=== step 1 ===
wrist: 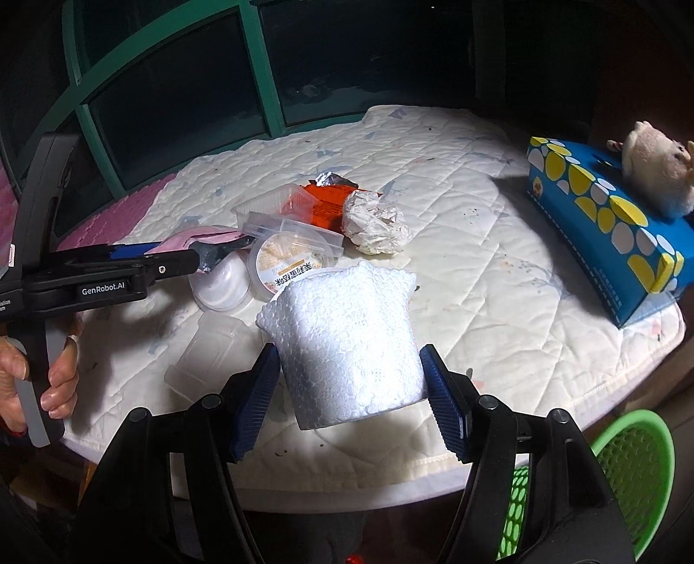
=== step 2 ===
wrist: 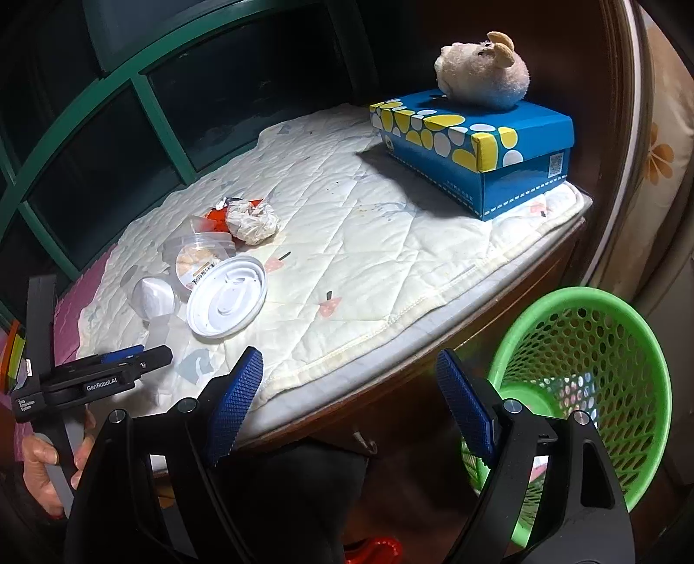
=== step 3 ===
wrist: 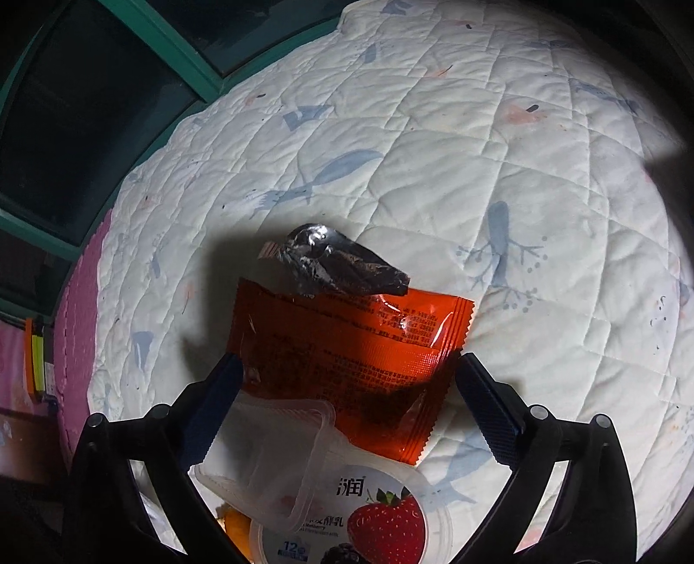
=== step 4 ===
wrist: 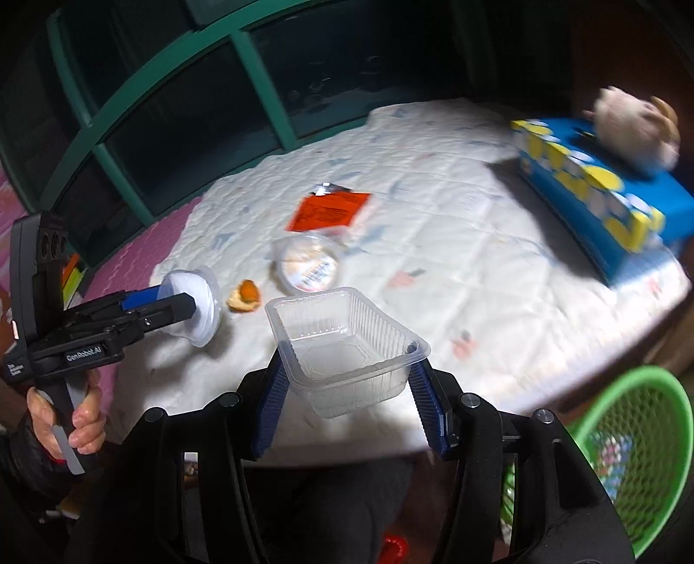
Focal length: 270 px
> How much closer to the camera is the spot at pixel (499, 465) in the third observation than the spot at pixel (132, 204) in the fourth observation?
24 in
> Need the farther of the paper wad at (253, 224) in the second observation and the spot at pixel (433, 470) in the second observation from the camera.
The spot at pixel (433, 470) in the second observation
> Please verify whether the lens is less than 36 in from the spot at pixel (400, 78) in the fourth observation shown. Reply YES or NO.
YES
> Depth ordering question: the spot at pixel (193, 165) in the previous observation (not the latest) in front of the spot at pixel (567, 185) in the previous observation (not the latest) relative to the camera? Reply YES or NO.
NO
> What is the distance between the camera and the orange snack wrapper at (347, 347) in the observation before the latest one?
About 5 in
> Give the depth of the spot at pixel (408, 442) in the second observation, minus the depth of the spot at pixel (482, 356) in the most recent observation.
16 in
